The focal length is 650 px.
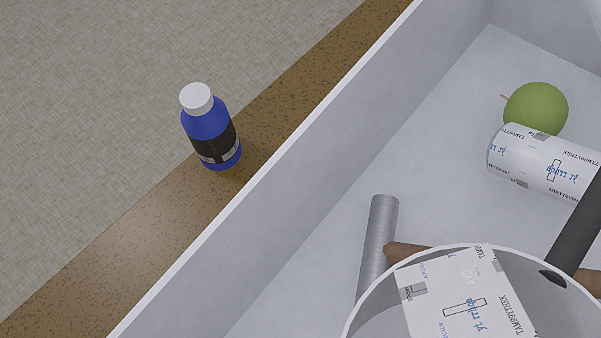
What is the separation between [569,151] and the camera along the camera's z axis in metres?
0.555

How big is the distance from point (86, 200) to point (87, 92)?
302 mm

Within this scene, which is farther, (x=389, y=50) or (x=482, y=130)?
(x=482, y=130)

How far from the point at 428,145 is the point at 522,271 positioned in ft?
0.762

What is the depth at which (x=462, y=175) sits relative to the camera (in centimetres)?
64.9

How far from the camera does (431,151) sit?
666 mm

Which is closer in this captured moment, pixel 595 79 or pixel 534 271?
pixel 534 271

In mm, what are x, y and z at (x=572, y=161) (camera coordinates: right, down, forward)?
(231, -7, 548)

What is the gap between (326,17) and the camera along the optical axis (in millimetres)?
1610

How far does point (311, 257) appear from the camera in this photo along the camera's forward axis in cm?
62.7

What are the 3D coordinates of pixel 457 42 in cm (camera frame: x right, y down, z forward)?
(16.5, -13.3, 68.2)

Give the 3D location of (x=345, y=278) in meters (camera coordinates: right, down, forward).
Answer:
(0.042, 0.104, 0.613)

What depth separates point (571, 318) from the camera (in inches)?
18.15

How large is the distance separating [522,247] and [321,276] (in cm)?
19.1

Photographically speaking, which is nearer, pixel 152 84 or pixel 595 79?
pixel 595 79

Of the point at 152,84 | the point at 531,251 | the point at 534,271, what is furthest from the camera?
the point at 152,84

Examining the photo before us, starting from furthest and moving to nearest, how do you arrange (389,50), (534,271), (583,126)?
(583,126) > (389,50) > (534,271)

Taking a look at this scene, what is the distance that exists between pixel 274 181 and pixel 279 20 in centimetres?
118.3

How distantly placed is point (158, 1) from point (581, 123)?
4.259 ft

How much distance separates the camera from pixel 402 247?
595mm

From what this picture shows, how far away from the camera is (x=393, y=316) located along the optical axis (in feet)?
1.744

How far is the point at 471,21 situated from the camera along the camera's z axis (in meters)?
0.682

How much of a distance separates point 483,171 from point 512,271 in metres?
0.198
